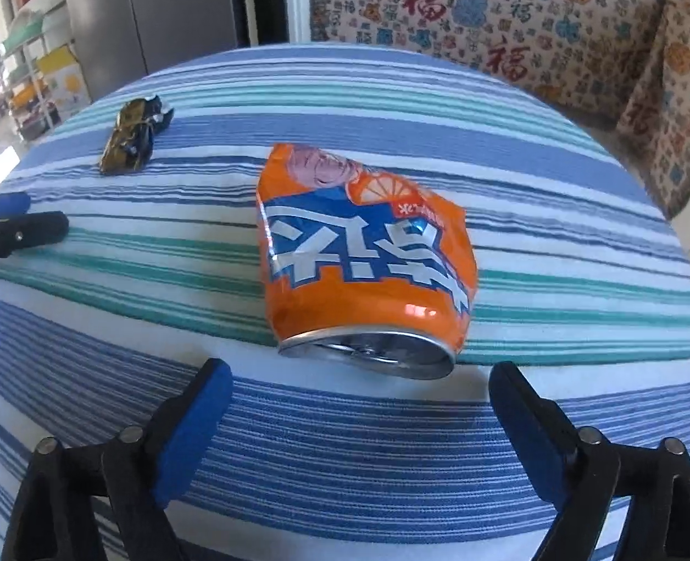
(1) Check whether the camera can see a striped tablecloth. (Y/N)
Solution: Y
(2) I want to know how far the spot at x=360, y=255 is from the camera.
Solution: 0.099 metres
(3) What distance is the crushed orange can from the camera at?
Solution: 0.096 metres
